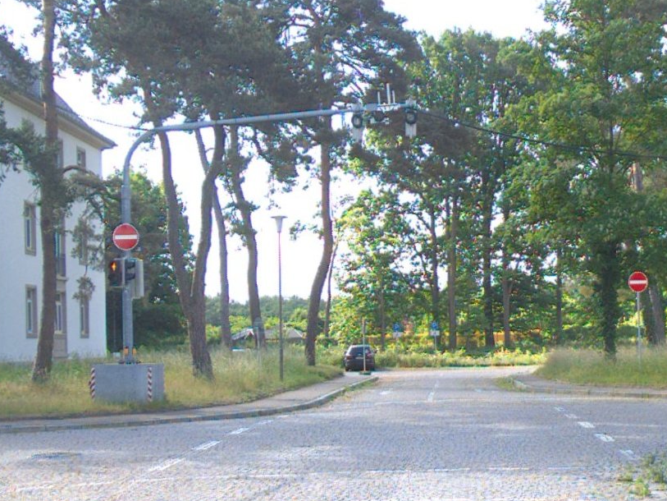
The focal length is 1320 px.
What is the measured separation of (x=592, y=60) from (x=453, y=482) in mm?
34225

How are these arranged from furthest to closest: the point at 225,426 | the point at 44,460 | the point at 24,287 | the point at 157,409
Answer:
the point at 24,287 > the point at 157,409 > the point at 225,426 > the point at 44,460

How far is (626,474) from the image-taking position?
14.4m

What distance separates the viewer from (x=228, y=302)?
51.5 meters

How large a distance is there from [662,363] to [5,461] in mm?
24067

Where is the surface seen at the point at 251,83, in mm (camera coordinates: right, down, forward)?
(-2340, -4601, 39371)

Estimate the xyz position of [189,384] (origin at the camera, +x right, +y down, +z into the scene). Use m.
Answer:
(-4.12, 3.67, 38.50)

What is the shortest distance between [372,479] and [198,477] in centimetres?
229

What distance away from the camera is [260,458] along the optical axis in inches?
718

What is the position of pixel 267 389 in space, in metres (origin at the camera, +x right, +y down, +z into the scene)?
(-1.97, 4.00, 40.13)

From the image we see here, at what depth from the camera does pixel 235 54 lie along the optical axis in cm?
3584

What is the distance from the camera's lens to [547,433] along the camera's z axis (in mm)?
21131

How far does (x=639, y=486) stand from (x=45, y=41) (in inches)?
1152

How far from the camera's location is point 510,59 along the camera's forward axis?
4370 cm

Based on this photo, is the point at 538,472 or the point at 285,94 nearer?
the point at 538,472

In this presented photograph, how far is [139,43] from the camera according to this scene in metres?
33.3

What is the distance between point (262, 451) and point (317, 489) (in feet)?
17.9

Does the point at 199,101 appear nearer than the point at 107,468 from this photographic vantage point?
No

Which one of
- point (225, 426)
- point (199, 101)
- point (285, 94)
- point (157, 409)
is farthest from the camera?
point (285, 94)

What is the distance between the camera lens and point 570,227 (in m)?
43.6

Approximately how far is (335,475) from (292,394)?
25.3 meters

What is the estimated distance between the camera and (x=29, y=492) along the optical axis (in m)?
15.8

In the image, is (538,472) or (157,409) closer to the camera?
(538,472)
